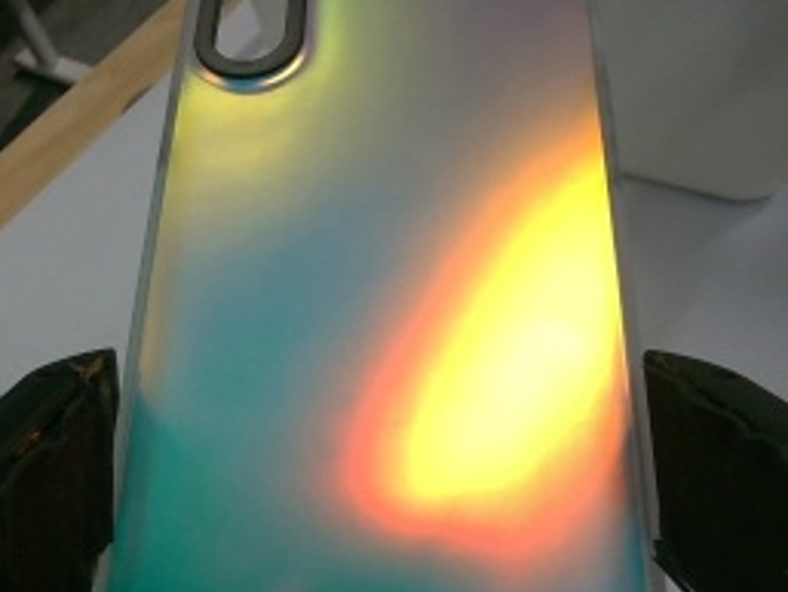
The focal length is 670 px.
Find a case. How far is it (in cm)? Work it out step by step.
Location: (384, 400)
Endpoints: (127, 368), (627, 368)
Apparent span = 627 − 127 = 500 px
Physical span ≈ 6.6 cm
Depth = focal length × physical span / apparent span = 670 × 6.6 / 500 = 8.8 cm
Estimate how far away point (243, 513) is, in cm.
8.3
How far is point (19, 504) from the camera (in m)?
0.068
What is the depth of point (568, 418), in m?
0.084
